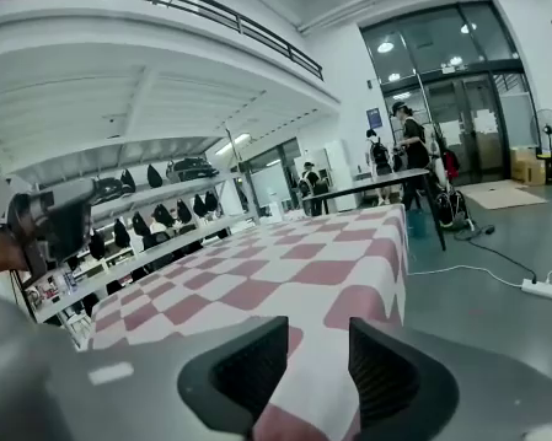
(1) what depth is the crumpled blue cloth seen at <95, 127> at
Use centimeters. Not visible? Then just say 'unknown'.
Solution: unknown
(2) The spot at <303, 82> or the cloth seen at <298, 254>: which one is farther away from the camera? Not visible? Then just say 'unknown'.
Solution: The spot at <303, 82>
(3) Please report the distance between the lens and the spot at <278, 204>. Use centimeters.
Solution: 581 cm
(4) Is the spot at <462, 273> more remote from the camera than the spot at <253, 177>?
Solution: No
